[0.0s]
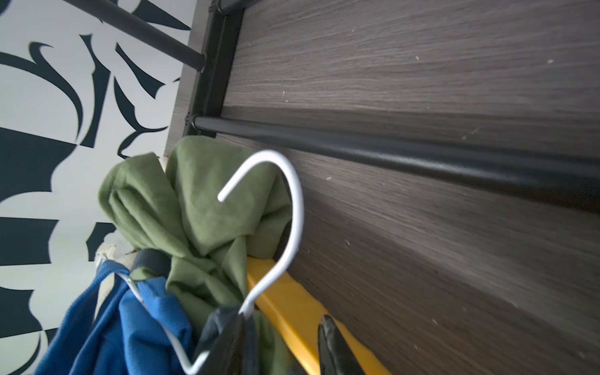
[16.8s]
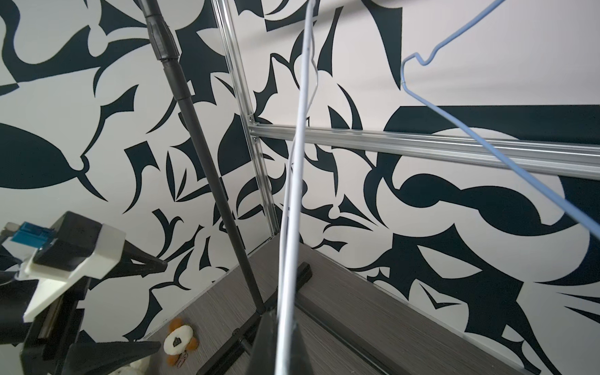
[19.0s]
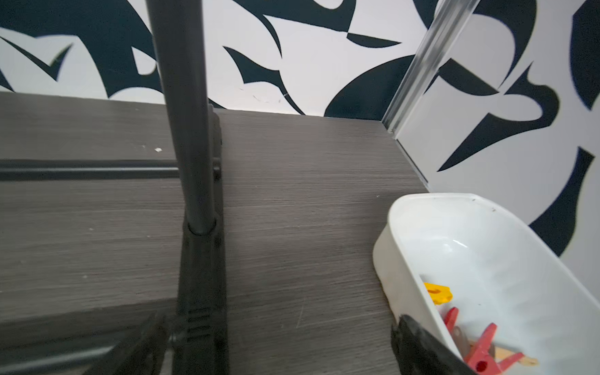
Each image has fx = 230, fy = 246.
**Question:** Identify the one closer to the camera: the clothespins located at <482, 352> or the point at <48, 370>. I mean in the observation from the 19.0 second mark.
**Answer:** point at <48, 370>

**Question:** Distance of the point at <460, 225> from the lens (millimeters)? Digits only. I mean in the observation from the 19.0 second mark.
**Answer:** 275

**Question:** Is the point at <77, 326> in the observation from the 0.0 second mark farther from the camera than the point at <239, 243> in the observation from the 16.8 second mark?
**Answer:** no

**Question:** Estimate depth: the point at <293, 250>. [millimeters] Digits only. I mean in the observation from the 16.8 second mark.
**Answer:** 83

